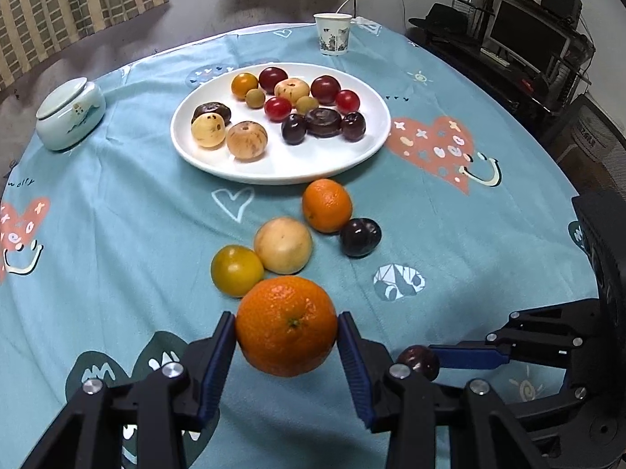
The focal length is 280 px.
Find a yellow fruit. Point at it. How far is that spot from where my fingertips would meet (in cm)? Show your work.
Where the fingertips would meet: pixel (284, 319), depth ≈ 13.1 cm
Yellow fruit: pixel (236, 270), depth ≈ 19.3 cm
Ahead = object depth - fingertip depth = 19.3 - 13.1 = 6.2 cm
Right of the fingertips ≈ -3.4 cm
Down from the fingertips ≈ -1.9 cm
Total distance = sqrt(ahead^2 + right^2 + down^2) = sqrt(6.2^2 + (-3.4)^2 + (-1.9)^2) = 7.3 cm
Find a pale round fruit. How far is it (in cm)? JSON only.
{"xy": [283, 246], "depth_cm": 20.5}
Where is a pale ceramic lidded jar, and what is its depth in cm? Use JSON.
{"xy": [70, 114], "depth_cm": 29.3}
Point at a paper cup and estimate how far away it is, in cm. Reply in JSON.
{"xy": [333, 33], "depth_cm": 39.2}
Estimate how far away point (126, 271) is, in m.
0.223
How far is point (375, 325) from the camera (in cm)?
19.8
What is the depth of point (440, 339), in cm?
18.9
